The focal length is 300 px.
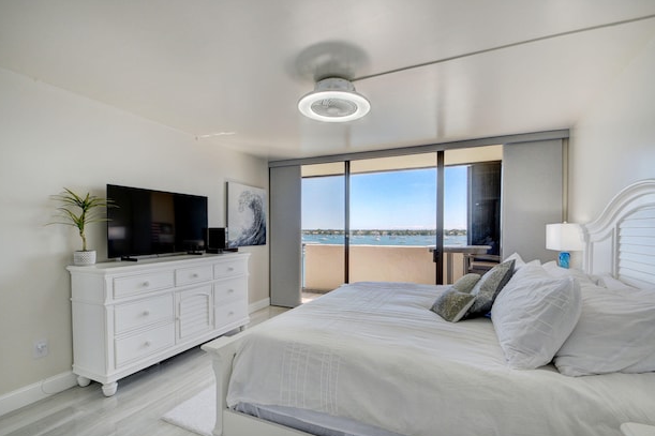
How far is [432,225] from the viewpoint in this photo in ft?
14.0

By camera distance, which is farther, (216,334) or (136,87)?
(216,334)

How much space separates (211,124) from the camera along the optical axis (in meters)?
3.28

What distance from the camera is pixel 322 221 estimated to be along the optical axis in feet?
17.5

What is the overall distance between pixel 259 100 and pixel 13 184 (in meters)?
1.92

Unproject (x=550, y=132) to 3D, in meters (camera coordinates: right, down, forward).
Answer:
(2.55, -0.98, 3.42)

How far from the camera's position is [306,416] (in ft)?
4.74

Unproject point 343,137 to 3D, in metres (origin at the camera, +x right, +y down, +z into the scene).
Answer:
(0.20, -1.00, 3.73)

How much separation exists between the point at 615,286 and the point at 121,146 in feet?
13.1

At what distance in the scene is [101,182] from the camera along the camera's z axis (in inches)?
108

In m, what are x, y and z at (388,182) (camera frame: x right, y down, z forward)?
(1.05, -0.61, 5.14)

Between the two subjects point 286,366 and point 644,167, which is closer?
point 286,366

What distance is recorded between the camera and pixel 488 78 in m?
2.21

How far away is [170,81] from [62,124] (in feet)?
3.40

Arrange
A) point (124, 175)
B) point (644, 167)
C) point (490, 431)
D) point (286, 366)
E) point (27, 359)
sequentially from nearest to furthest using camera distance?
point (490, 431), point (286, 366), point (644, 167), point (27, 359), point (124, 175)

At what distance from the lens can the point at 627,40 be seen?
1728 millimetres

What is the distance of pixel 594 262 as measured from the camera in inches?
93.7

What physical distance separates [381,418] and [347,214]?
3552 mm

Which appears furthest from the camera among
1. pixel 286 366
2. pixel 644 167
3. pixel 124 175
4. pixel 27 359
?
pixel 124 175

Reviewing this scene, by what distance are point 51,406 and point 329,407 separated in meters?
2.26

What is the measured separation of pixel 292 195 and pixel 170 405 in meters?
3.29

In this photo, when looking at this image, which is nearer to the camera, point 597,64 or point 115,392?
point 597,64

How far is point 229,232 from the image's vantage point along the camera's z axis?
4.26 m
